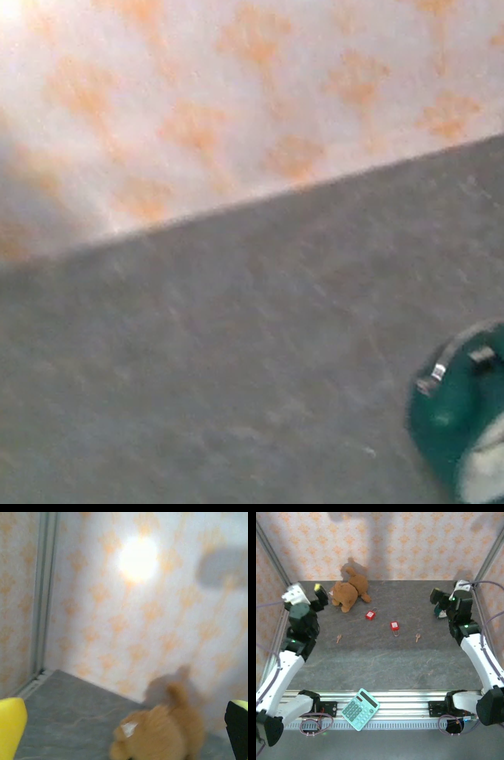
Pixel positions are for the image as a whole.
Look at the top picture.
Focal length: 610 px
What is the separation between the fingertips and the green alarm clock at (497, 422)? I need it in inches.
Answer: 9.4 inches.
